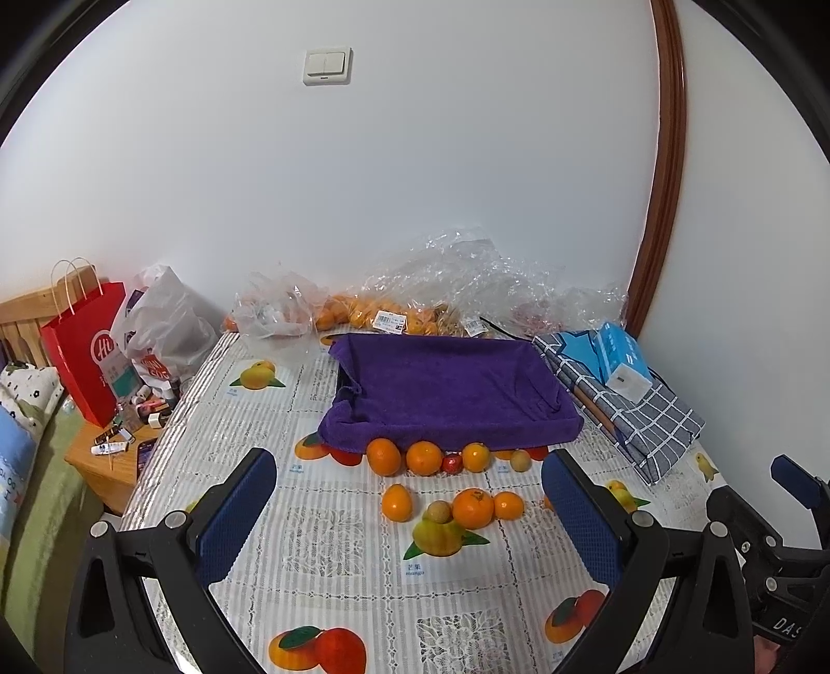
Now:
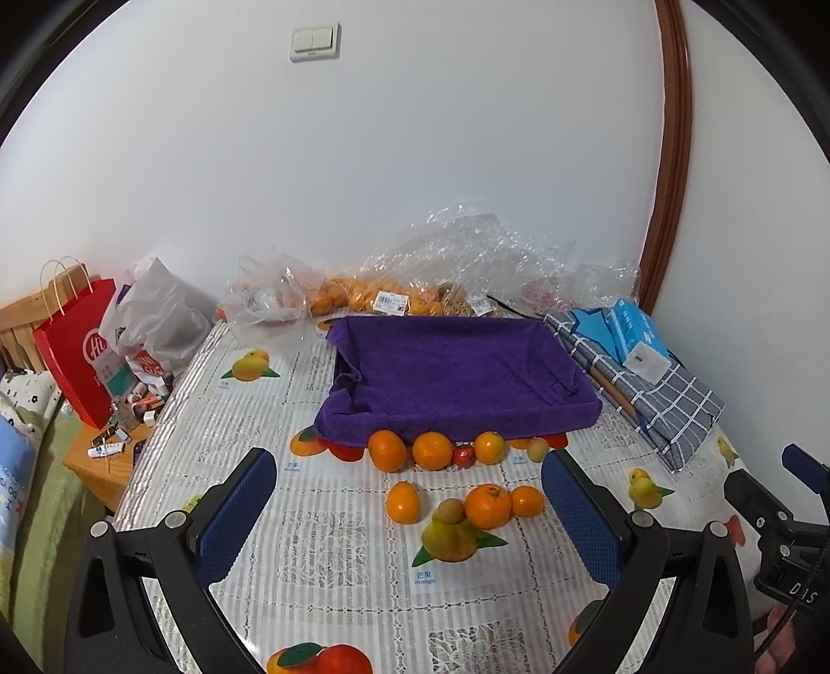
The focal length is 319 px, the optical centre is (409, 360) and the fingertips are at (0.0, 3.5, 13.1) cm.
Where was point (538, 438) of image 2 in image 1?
[520, 450]
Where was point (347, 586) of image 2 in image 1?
[345, 575]
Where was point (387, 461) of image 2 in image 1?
[383, 466]
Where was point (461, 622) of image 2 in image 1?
[446, 610]
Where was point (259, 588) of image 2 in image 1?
[264, 576]
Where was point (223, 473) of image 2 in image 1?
[228, 473]
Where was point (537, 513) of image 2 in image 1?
[518, 517]
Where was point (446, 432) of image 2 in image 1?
[437, 441]
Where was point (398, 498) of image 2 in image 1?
[393, 498]
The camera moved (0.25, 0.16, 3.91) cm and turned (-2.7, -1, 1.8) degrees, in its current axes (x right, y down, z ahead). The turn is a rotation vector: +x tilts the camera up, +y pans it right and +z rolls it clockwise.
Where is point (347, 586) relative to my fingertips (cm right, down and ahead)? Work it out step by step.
Same point in image 1: (345, 575)
Lens distortion: too large to triangulate
Depth ≈ 21.1 cm
Right of the camera ≈ -5.1 cm
Down from the camera ≈ 18.6 cm
Offset = (right, down, depth) - fingertips = (-5.1, 18.6, 21.1) - (0.0, 3.5, 13.1) = (-5.1, 15.1, 8.0) cm
If I closed now, would that point be between the fingertips? no
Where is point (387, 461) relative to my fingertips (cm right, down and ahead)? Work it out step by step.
Same point in image 1: (383, 466)
Lens distortion: too large to triangulate
Depth ≈ 29.6 cm
Right of the camera ≈ -2.1 cm
Down from the camera ≈ 9.7 cm
Offset = (right, down, depth) - fingertips = (-2.1, 9.7, 29.6) - (0.0, 3.5, 13.1) = (-2.1, 6.2, 16.5) cm
If I closed now, would that point be between the fingertips? no
